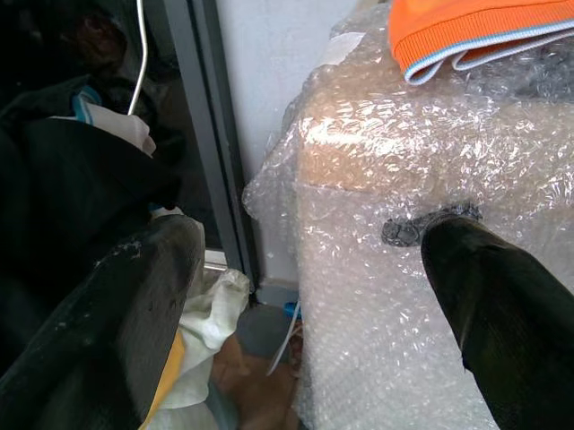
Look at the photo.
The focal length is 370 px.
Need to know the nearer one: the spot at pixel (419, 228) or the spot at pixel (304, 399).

Of the two, the spot at pixel (419, 228) and the spot at pixel (304, 399), the one nearest the camera is the spot at pixel (419, 228).

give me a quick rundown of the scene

A large item covered in clear bubbly plastic fills much of the right side, with an orange piece of fabric on top of it. On the left is a dark, cluttered area with black and pale fabric, next to a grey frame. Two black gripper fingers reach in from the lower left and right.

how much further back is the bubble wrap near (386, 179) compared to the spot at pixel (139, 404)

Relative to the camera, the bubble wrap near (386, 179) is deeper than the spot at pixel (139, 404) by 6 inches.

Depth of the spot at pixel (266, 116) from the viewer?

The picture puts the spot at pixel (266, 116) at a depth of 32 inches.

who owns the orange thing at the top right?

I can't tell who owns it from a photo.

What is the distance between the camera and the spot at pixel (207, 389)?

The distance between the lens and the spot at pixel (207, 389) is 14 inches.

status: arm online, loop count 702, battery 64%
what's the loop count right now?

The loop count is 702.

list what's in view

Wrapped package, orange fabric, dark fabric, white crumpled material, cables, black gripper fingers.

